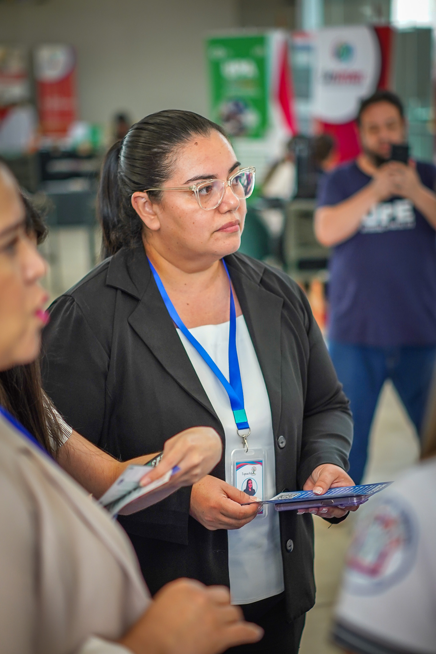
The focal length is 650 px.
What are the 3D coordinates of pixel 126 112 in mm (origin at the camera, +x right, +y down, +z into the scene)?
(-2139, -4979, 15195)

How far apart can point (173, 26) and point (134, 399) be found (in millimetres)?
15368

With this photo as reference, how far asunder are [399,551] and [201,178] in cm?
106

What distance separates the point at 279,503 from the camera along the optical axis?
1.22 m

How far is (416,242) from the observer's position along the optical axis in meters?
2.66

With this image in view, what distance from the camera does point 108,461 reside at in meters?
1.30

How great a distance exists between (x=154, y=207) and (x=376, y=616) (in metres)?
1.13

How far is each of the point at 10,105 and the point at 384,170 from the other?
42.3 ft

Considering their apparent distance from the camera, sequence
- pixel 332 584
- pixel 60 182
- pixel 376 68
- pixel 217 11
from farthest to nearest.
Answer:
pixel 217 11, pixel 60 182, pixel 376 68, pixel 332 584

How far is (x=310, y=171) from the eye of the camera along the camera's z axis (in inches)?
226

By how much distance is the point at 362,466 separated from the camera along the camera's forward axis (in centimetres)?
277

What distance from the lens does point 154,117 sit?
1554 millimetres

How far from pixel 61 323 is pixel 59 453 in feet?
1.00

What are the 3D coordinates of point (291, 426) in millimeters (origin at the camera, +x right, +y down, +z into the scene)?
(167, 227, 1493)

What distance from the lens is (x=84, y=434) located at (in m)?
1.43

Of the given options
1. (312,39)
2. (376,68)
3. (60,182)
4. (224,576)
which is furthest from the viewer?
(60,182)

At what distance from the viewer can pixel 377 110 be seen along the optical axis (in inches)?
109

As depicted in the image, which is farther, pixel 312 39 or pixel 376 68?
pixel 312 39

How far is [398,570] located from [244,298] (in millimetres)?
1019

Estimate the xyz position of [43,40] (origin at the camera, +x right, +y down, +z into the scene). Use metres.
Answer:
(-3.94, -6.47, 14.75)

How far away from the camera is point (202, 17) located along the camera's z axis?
15039 mm

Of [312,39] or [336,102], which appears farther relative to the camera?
[312,39]
